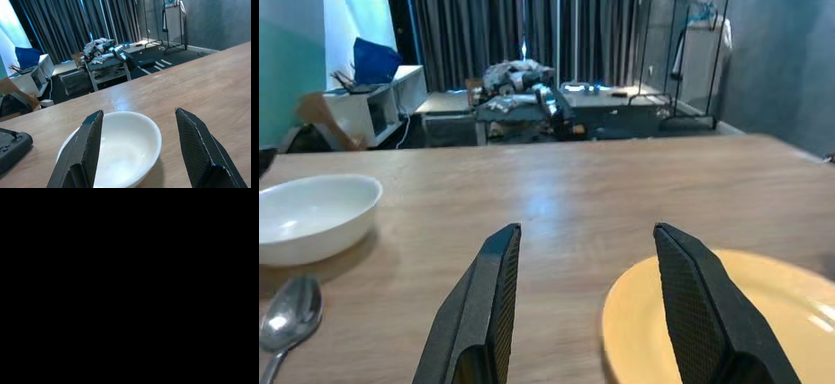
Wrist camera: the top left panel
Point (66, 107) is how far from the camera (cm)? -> 44.8 cm.
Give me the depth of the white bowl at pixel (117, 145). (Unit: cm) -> 25.2 cm.
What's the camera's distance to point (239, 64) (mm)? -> 442 mm.
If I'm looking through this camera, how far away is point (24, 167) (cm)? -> 26.7 cm.
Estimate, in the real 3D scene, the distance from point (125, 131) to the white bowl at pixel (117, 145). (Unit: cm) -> 2.5 cm.
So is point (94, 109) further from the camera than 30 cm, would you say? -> Yes.
